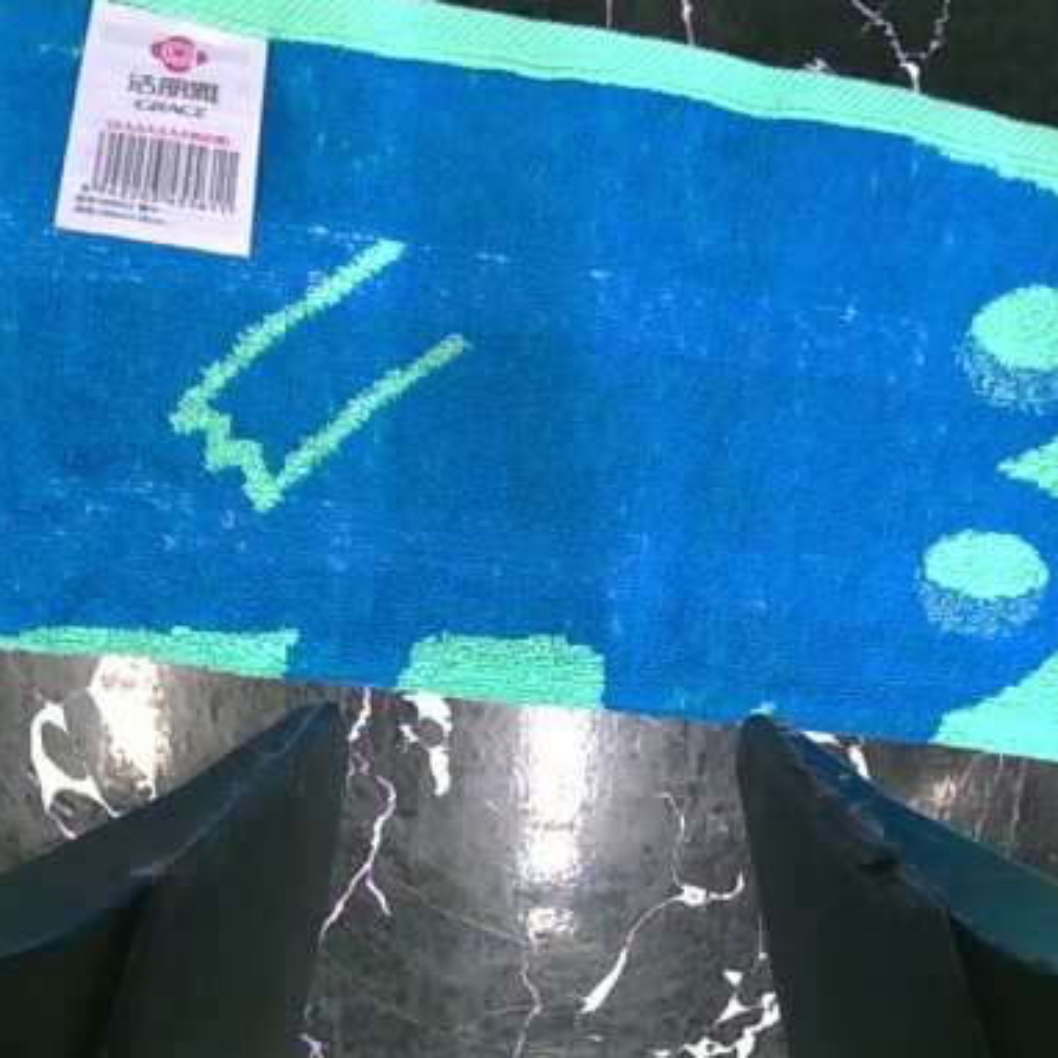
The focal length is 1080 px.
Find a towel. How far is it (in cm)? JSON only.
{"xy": [627, 375], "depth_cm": 22.1}
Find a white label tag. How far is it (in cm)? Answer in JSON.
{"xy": [167, 114], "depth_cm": 20.2}
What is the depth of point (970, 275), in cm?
22.7
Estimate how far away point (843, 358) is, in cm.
22.6
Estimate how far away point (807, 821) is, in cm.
11.7
